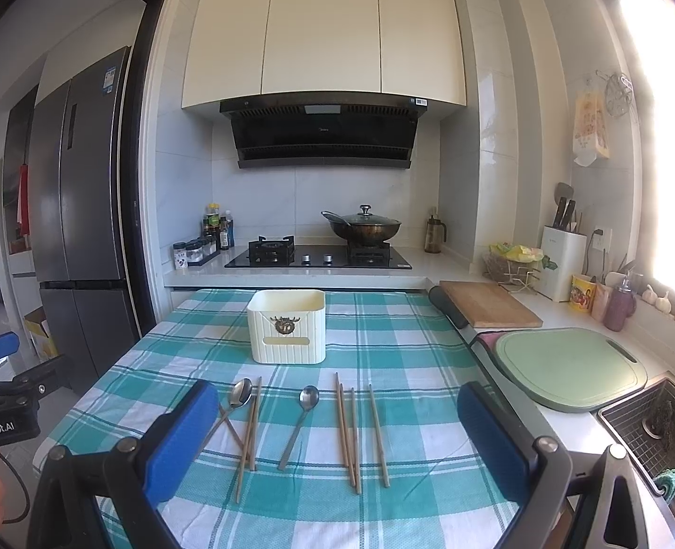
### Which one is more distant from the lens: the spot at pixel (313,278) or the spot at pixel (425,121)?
The spot at pixel (425,121), it's more distant.

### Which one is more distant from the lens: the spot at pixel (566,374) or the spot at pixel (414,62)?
The spot at pixel (414,62), it's more distant.

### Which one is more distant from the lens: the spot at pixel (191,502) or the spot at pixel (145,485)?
The spot at pixel (191,502), it's more distant.

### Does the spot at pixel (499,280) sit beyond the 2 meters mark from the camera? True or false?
false

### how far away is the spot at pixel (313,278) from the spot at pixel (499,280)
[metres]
Estimated: 0.680 meters.

